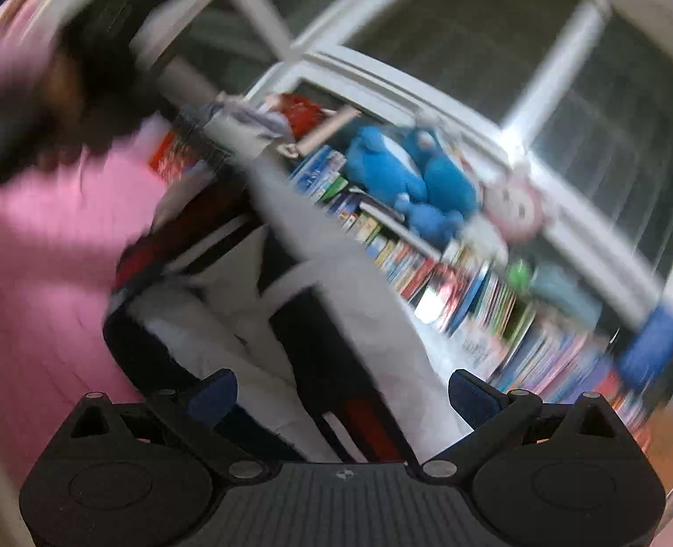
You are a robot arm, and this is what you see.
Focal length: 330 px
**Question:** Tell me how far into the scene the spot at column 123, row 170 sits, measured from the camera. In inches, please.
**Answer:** Around 22.5 inches

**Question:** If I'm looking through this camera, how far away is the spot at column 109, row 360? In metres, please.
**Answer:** Around 0.180 metres

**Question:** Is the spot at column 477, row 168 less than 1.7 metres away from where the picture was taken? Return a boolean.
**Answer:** True

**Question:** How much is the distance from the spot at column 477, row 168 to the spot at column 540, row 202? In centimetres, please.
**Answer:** Around 18.4 centimetres

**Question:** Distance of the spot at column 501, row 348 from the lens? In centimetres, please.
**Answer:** Around 57.5 centimetres

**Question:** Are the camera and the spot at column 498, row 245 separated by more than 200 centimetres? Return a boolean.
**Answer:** False

